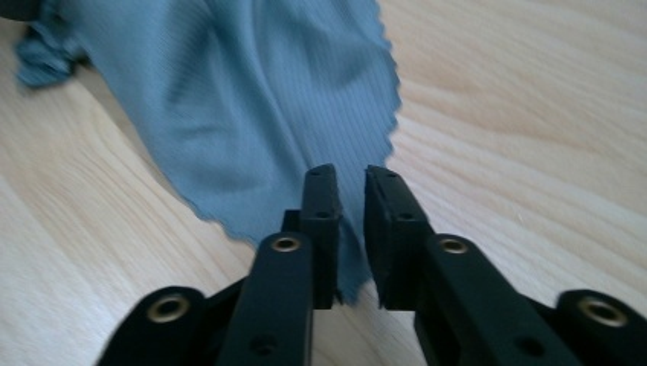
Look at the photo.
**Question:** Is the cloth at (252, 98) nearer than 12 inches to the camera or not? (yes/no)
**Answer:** yes

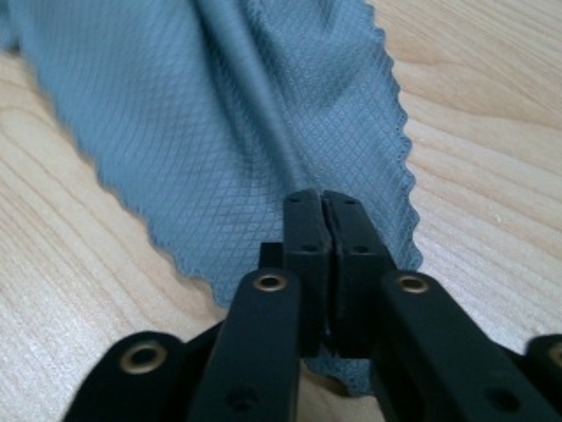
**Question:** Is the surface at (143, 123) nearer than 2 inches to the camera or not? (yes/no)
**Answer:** no

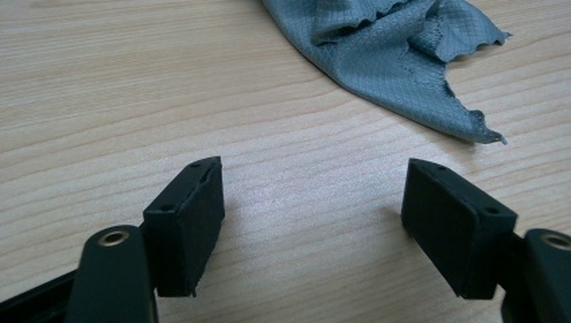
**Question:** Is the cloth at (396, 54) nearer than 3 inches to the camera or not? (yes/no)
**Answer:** no

